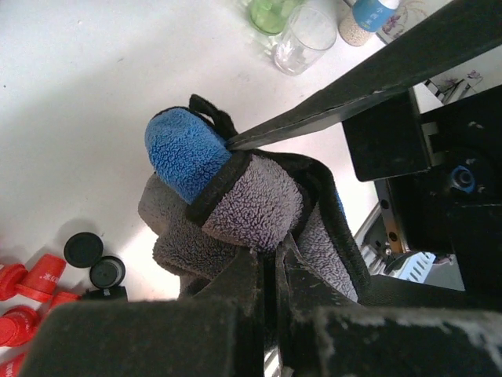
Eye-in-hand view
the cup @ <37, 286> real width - 3 centimetres
